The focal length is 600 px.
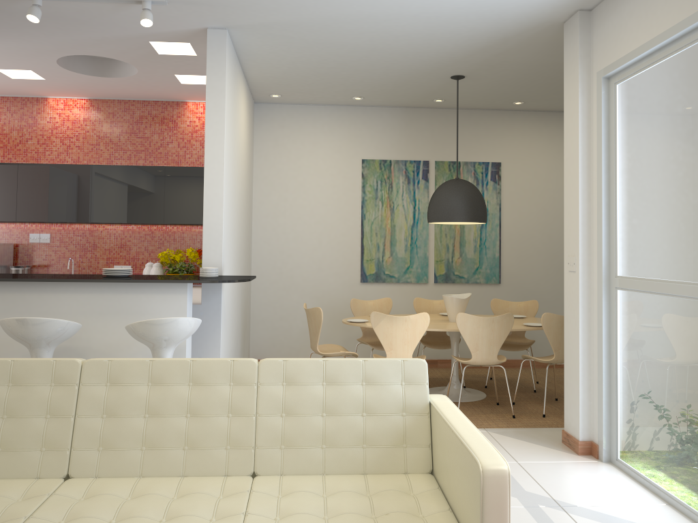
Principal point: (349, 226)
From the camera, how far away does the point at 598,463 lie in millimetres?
4092

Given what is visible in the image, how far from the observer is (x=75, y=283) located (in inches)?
161

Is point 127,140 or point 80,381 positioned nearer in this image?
point 80,381

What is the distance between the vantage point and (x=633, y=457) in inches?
152

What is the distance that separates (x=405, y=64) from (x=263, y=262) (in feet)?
9.66

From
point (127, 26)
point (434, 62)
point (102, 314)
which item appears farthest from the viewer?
point (434, 62)

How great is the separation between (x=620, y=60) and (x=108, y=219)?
5.42 metres

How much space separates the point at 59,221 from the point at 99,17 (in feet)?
9.67

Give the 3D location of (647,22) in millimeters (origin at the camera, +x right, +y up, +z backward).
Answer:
(1804, 1227, -3642)

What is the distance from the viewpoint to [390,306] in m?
6.68

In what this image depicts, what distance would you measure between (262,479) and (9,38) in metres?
4.51

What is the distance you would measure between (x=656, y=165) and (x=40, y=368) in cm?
351

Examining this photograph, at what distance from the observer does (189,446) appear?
263 centimetres

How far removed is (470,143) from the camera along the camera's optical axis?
7.48 m

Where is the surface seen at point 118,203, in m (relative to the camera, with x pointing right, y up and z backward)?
(-2.60, 0.26, -6.82)

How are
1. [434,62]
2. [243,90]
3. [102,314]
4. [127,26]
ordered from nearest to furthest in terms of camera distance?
[102,314]
[127,26]
[434,62]
[243,90]

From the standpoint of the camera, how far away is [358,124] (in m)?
7.40

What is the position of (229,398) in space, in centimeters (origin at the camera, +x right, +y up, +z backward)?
(-53, -77, -270)

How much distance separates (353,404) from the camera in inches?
107

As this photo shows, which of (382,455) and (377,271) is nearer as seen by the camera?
(382,455)

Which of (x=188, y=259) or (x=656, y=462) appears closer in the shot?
(x=656, y=462)

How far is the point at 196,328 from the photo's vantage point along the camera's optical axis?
377 centimetres

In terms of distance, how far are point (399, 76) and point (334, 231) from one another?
210 cm
